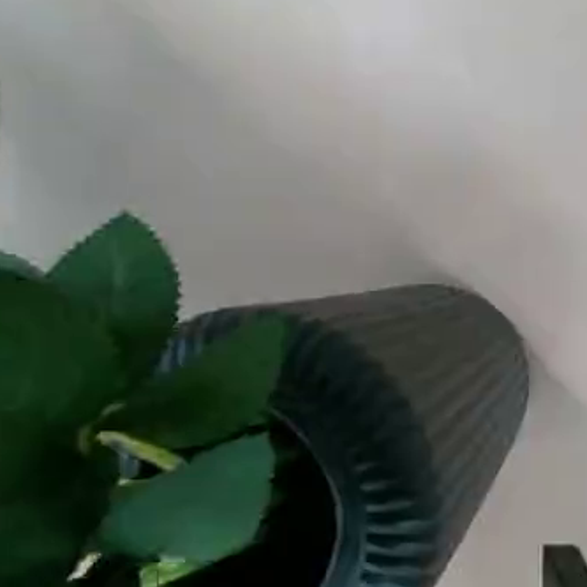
Report the distance the black vase at column 401, row 401 lies ahead of the fingertips along the gripper's heading.
(A) 39 millimeters
(B) 17 millimeters
(C) 11 millimeters
(D) 25 millimeters
=> A
Move the end effector until it points at the black vase at column 401, row 401 — how far in each direction, sideways and vertical?
(A) 13 millimeters right, 25 millimeters down
(B) 13 millimeters right, 25 millimeters up
=> B
